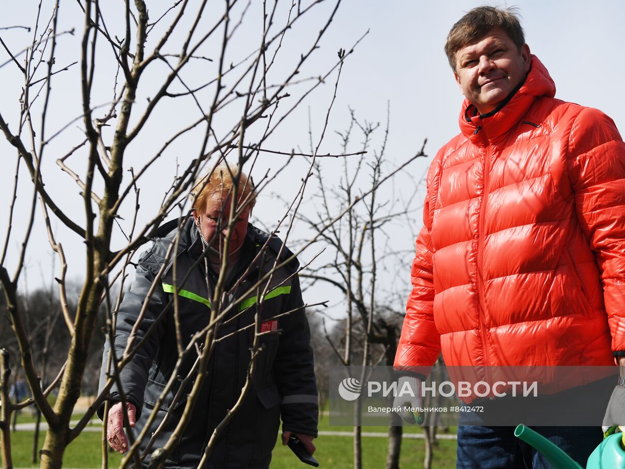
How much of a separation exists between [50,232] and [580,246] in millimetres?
1475

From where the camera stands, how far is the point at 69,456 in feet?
35.8

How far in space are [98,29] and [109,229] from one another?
338 mm

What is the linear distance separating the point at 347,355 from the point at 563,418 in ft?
11.3

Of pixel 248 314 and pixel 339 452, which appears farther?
pixel 339 452

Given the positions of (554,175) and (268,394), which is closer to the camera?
(554,175)

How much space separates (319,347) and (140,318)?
59.1ft

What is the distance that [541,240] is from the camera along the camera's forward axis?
1.93m

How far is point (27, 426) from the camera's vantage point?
19478 mm

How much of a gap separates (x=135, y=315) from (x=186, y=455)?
0.57 m

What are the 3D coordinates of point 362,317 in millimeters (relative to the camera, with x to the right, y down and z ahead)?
(430, 705, 5489)

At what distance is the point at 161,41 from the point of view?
1175 mm

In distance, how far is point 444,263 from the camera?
2.22m

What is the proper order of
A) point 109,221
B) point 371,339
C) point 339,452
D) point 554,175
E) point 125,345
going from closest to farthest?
point 109,221
point 554,175
point 125,345
point 371,339
point 339,452

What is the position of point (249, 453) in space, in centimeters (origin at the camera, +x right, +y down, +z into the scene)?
(-24, 85, 252)

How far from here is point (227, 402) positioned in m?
2.49

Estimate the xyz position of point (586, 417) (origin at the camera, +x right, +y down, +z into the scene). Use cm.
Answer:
(81, 54, 187)

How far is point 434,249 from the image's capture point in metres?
2.34

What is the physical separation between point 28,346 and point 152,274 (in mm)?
1446

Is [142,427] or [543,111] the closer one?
[543,111]

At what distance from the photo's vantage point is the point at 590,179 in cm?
189

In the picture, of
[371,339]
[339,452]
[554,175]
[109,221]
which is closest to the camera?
[109,221]

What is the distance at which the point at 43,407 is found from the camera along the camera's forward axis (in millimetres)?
1040
